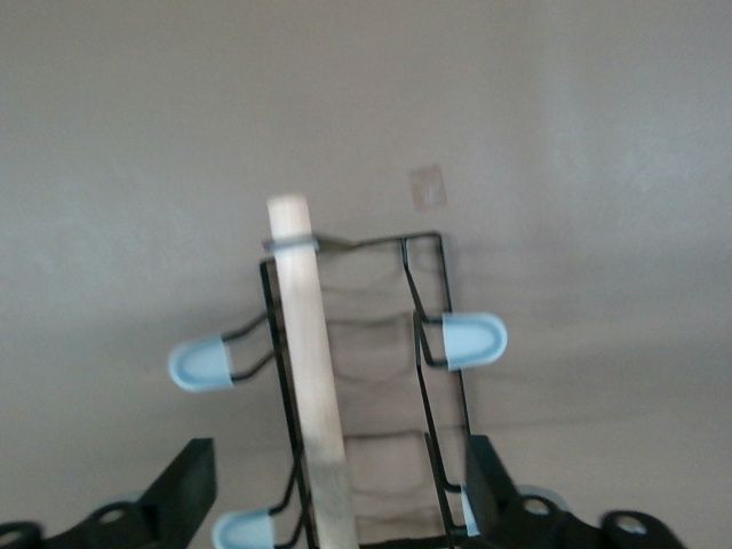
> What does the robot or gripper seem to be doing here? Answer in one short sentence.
It seems to be reaching toward a black wire rack that has a pale stick in it.
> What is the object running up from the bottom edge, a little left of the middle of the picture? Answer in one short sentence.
It is a long, pale stick that looks like wood.
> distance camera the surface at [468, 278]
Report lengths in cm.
31.4 centimetres
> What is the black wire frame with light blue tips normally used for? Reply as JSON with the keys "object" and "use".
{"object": "wire rack", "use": "holding or propping up items"}
